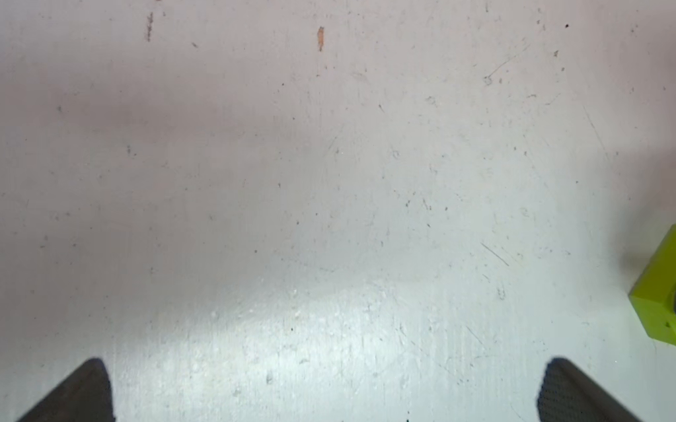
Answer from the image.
Input: between pixel <432, 240> and pixel <597, 237> which is further from camera
Output: pixel <597, 237>
Input: Compute the depth of pixel <8, 130> in camera coordinates. In millimeters, please.
Output: 137
Input: Find how much deeper pixel <338, 10> is than pixel <46, 117> in this image. In millimeters, please.
Output: 44
Input: Identify the one closer to the camera: pixel <580, 203> or pixel <212, 185>.
Output: pixel <212, 185>
Input: Next, the distance between pixel <580, 203> and pixel <212, 185>. In millimeters, please.
Output: 207
Input: Checking: how far is pixel <432, 240> from pixel <338, 10> in millimeters?
Output: 108
Input: Using depth, how far is pixel <46, 117> from pixel <597, 237> in millimeters?
Output: 279
